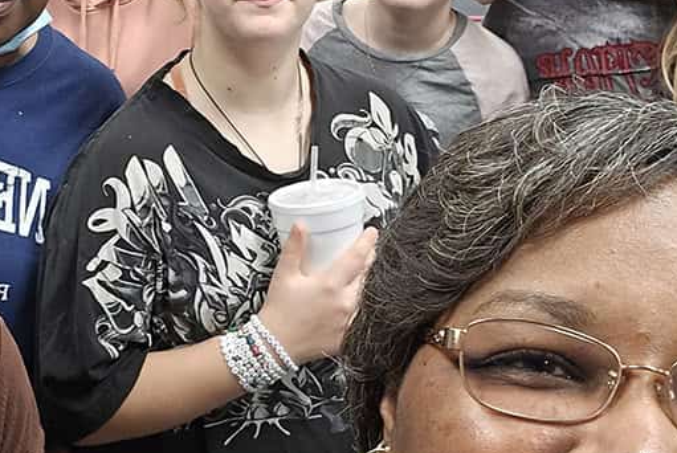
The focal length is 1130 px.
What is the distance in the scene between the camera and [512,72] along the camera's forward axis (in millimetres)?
2196

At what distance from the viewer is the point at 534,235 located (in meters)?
0.94

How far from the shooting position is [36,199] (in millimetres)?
1604

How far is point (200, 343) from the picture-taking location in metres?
1.51

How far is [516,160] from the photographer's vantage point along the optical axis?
3.19 feet

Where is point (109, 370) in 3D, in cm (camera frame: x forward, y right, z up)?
(148, -30, -19)

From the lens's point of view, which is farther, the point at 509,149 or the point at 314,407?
the point at 314,407

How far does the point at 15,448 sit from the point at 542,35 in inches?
52.8

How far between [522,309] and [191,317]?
708 mm

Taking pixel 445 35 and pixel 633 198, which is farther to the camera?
pixel 445 35

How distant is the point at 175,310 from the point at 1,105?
43 cm

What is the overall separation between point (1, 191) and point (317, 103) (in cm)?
48

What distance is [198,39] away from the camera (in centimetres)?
167

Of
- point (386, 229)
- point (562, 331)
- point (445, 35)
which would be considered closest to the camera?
point (562, 331)

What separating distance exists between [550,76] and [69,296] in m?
1.09

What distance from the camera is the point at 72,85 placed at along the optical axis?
1.73 meters

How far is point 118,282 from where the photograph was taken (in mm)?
1476

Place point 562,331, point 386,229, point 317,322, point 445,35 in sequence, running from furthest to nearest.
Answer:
point 445,35 > point 317,322 > point 386,229 > point 562,331

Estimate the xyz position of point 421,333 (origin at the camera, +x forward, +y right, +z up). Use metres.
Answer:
(0.98, 0.07, -0.09)

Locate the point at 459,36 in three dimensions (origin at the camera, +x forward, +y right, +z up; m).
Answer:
(2.22, 0.23, 0.37)

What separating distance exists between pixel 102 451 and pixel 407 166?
0.61 metres

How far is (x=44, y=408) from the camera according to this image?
5.11ft

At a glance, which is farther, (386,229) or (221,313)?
(221,313)
